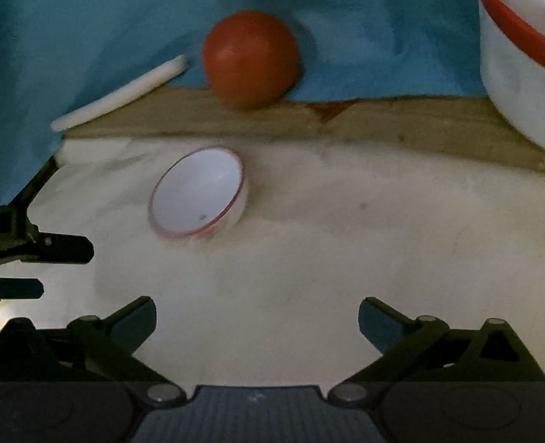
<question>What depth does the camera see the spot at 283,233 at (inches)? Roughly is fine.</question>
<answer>9 inches.</answer>
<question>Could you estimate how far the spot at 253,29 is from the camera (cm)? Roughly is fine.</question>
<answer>17 centimeters.</answer>
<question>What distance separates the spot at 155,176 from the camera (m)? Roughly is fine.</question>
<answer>0.31 meters.</answer>
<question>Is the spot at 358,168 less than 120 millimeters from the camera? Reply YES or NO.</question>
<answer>NO.</answer>
